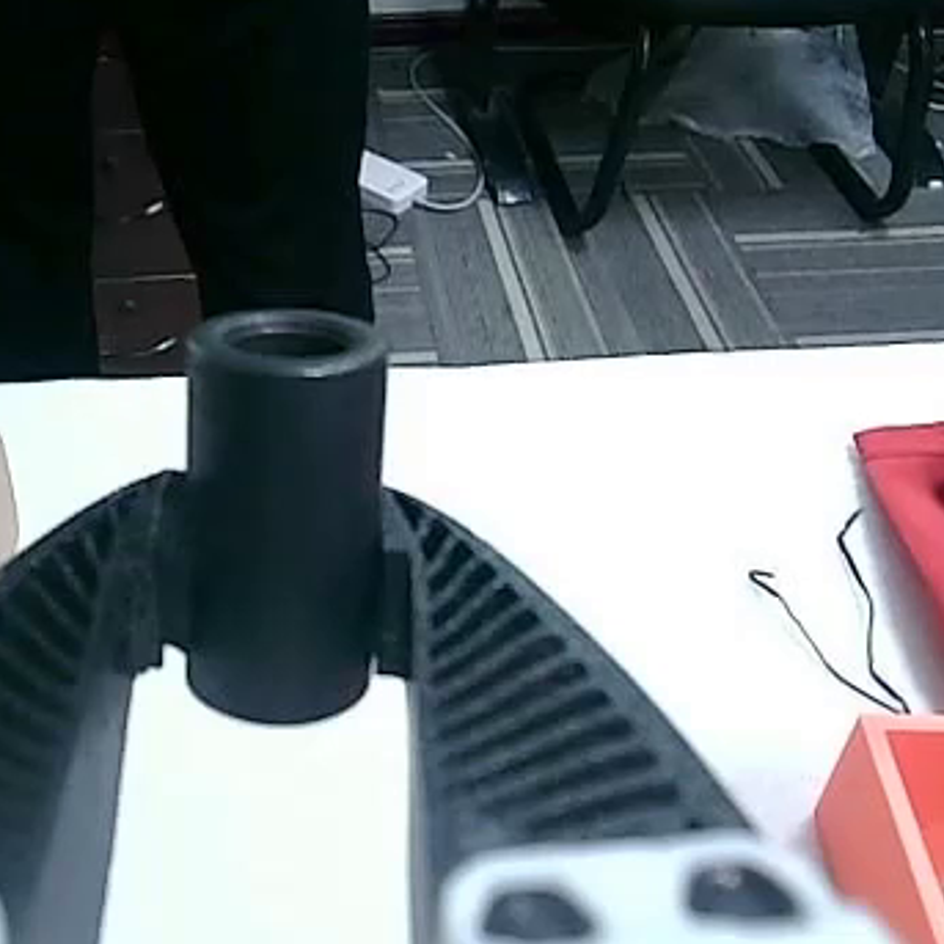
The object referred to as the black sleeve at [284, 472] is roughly 47 mm long.
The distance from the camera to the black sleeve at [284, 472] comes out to 131 mm.
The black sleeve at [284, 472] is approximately 21 mm in width.
